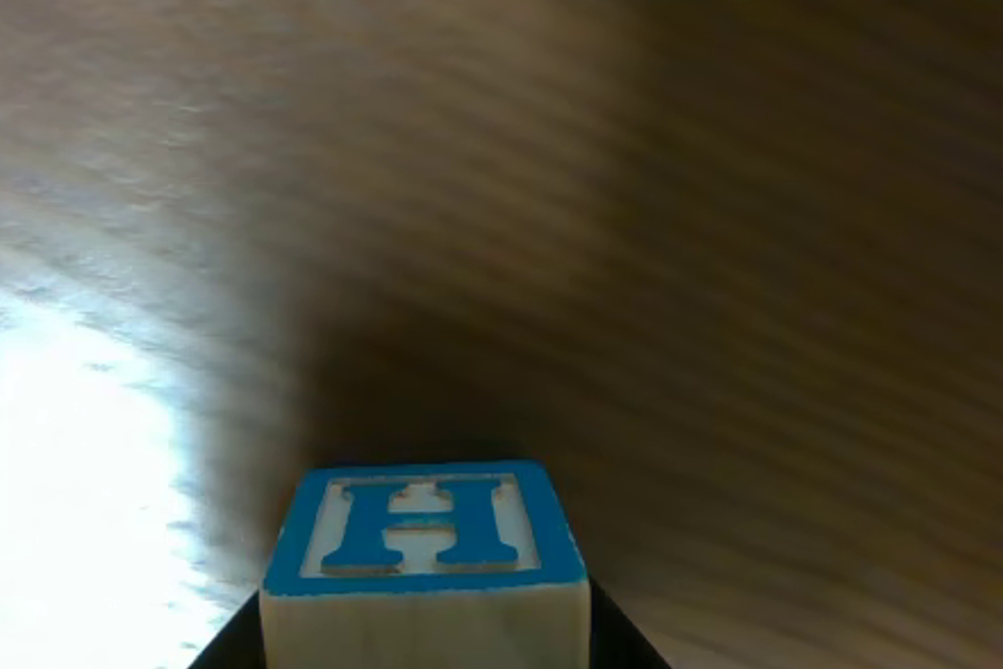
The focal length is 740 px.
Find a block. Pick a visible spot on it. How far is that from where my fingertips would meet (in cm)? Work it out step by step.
Where the fingertips would meet: pixel (414, 636), depth ≈ 9.5 cm
Block: pixel (426, 588), depth ≈ 6.9 cm
Forward = object depth − fingertip depth = 6.9 − 9.5 = -2.6 cm
Right of the fingertips ≈ 0.1 cm
Down from the fingertips ≈ -1.4 cm
Straight-line distance = √(forward² + right² + down²) = √((-2.6)² + 0.1² + (-1.4)²) = 3.0 cm
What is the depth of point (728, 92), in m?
0.086
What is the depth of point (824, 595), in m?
0.103
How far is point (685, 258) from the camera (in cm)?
9.0
